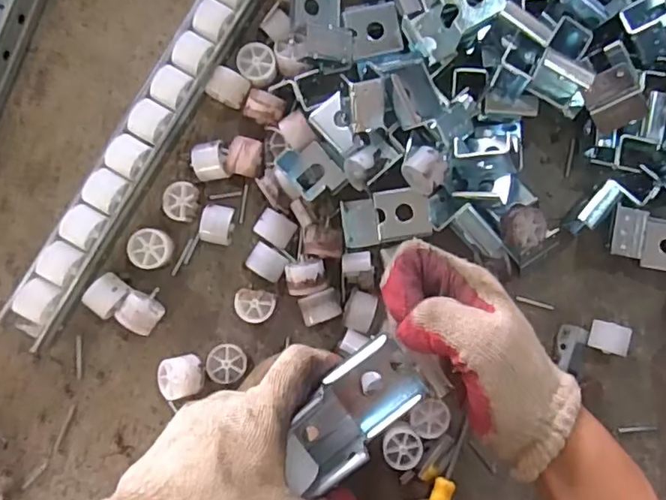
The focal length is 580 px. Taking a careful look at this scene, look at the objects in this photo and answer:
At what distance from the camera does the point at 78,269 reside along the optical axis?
0.521 meters

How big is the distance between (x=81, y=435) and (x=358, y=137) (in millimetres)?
364

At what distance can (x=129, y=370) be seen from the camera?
1.796 ft

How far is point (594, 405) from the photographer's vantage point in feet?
1.762

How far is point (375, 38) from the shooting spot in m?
0.515

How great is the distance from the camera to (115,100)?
0.562 meters

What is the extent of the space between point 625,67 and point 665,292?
224 millimetres

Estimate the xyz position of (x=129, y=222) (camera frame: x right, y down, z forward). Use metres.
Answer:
(-0.186, -0.026, 0.551)

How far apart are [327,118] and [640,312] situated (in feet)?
1.162

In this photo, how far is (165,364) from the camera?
1.722ft

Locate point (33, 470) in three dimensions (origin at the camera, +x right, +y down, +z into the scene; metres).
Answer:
(-0.262, 0.193, 0.547)

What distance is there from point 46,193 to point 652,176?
0.559 meters

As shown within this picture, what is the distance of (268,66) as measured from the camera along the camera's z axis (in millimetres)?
537

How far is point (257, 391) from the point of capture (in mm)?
326

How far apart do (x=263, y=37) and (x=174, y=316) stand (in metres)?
0.275

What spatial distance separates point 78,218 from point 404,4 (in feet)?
1.129

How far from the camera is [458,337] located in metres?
0.279

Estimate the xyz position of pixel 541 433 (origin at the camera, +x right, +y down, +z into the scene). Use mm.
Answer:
(105, 91, 287)
